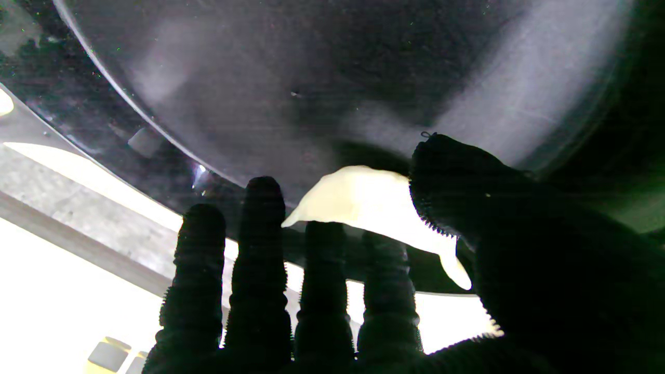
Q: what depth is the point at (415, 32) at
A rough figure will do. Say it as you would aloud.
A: seventy-six millimetres
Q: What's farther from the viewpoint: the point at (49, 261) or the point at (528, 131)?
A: the point at (49, 261)
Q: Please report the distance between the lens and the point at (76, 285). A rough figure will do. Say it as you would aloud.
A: three hundred six millimetres
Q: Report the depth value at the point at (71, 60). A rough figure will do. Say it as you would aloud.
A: one hundred twenty-two millimetres
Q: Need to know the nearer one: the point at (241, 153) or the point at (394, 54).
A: the point at (394, 54)
